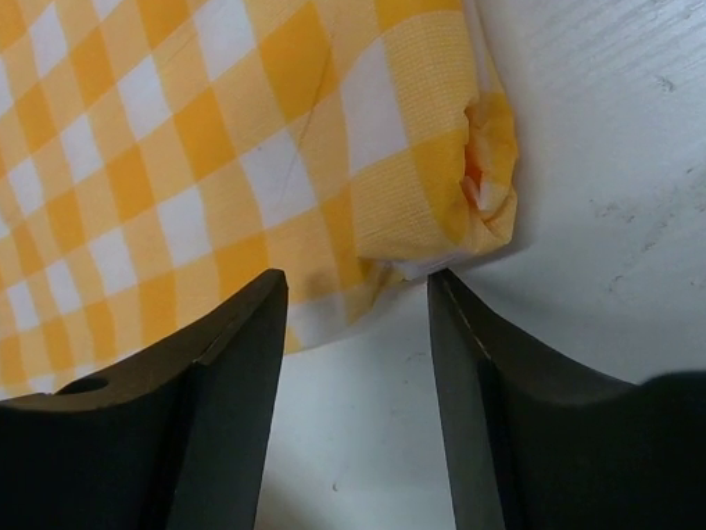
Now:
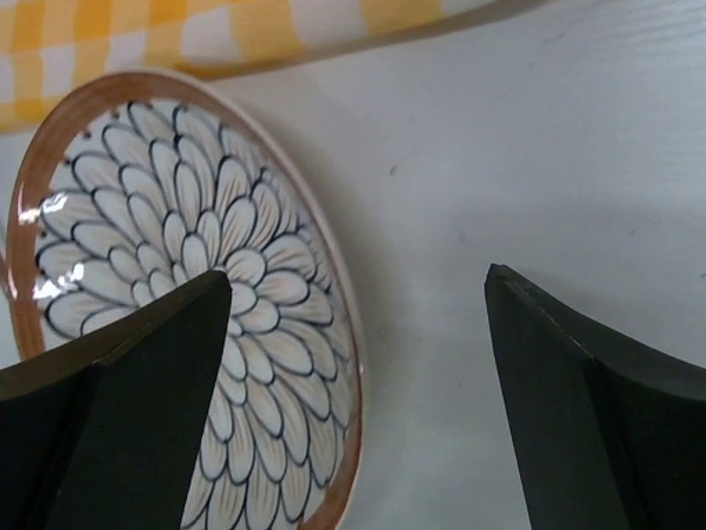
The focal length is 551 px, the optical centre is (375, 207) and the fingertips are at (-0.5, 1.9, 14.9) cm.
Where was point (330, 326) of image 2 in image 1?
out of view
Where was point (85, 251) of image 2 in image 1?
out of view
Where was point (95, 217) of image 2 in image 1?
out of view
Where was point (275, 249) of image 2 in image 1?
out of view
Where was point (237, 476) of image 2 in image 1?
out of view
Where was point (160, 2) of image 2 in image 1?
[97, 338]
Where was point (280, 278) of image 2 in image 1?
out of view
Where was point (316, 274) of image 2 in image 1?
out of view
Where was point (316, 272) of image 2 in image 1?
out of view
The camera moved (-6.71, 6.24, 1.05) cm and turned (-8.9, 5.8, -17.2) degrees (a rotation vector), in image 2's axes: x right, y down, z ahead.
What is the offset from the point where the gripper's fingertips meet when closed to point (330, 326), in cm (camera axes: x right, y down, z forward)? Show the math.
Same point in image 1: out of view, so can't triangulate
Depth ≈ 19.6 cm
Right of the camera = (x - centre x) · depth / focal length = (330 - 375) · 19.6 / 551 = -1.6 cm
Down from the camera = (y - centre y) · depth / focal length = (326 - 207) · 19.6 / 551 = 4.2 cm
Offset = (right, down, depth) - fingertips = (-1.6, 4.2, 19.6) - (-0.5, 1.9, 14.9) = (-1.1, 2.3, 4.7) cm
Is that point where the fingertips would close? no
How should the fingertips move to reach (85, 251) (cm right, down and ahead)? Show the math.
Same point in image 1: out of view, so can't triangulate
Depth ≈ 25.8 cm
Right of the camera ≈ -13.8 cm
Down from the camera ≈ 2.1 cm
Offset = (right, down, depth) - fingertips = (-13.8, 2.1, 25.8) - (-0.5, 1.9, 14.9) = (-13.3, 0.2, 10.9) cm
Is that point where the fingertips would close? no
